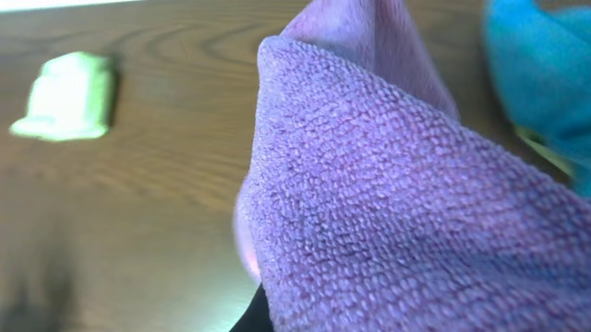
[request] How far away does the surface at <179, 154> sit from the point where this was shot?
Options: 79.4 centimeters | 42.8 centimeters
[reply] 42.8 centimeters
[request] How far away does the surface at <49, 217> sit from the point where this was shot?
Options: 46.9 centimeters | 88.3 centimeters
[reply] 46.9 centimeters
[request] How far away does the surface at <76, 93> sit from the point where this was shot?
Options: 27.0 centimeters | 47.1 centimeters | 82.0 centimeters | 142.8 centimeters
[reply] 47.1 centimeters
